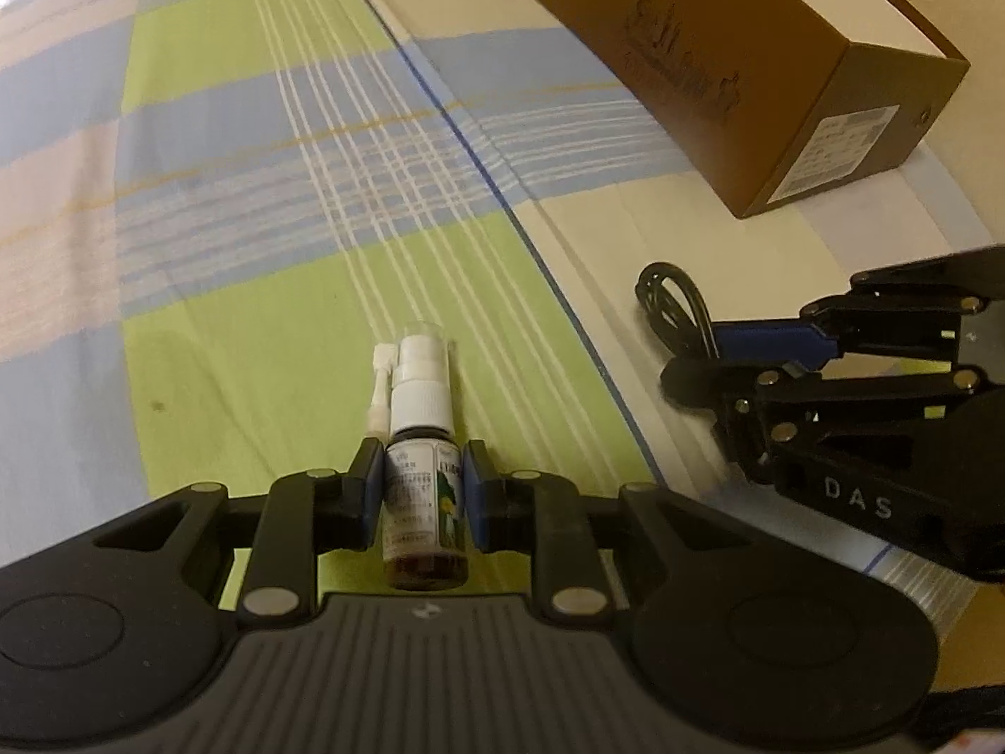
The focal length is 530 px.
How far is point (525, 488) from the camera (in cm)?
10.7
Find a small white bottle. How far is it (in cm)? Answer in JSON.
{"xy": [423, 532], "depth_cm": 12.9}
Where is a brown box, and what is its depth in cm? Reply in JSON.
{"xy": [791, 73], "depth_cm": 16.7}
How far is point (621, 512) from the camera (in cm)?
9.2
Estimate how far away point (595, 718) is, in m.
0.041
